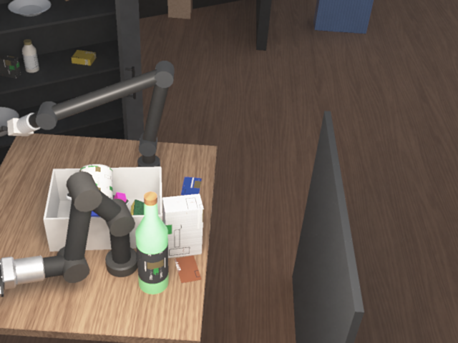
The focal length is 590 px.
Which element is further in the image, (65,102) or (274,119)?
(274,119)

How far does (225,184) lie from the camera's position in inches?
110.98

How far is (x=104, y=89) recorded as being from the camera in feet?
5.26

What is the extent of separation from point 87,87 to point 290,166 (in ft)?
3.47

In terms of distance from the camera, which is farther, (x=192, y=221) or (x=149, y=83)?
(x=149, y=83)

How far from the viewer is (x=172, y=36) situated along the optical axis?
154.70 inches

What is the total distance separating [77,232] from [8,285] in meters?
0.20

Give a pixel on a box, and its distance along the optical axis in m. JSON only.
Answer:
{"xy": [183, 224], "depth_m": 1.517}

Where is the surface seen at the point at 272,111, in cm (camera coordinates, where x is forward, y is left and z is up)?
(331.7, -24.2, 33.9)

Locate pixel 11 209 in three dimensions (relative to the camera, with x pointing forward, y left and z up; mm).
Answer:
(1694, 623, -107)

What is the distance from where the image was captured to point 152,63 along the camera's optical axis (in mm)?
3644

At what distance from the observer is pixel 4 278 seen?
1.34m

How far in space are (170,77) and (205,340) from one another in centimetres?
102.3

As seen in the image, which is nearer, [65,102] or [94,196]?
[94,196]

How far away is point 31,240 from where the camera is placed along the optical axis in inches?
63.27

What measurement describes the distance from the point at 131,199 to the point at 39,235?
0.28m

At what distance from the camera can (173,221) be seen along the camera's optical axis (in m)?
1.50

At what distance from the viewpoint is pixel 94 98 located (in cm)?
159.3

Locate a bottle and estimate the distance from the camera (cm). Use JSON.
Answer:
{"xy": [152, 249], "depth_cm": 138.5}
